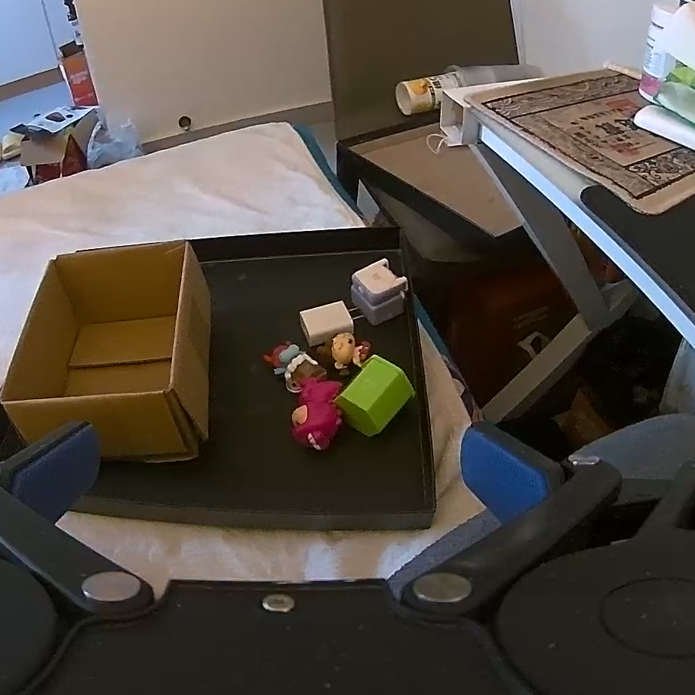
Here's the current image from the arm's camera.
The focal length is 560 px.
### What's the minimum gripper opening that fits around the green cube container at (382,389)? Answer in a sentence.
In reality, the green cube container at (382,389) is 62 mm wide.

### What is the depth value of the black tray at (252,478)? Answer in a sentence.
In camera coordinates, the black tray at (252,478) has a depth of 429 mm.

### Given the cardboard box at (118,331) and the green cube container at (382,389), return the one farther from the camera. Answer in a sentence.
As for the cardboard box at (118,331) and the green cube container at (382,389), the farther away is the cardboard box.

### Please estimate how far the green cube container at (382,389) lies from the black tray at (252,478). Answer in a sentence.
The actual distance between the green cube container at (382,389) and the black tray at (252,478) is close to 124 mm.

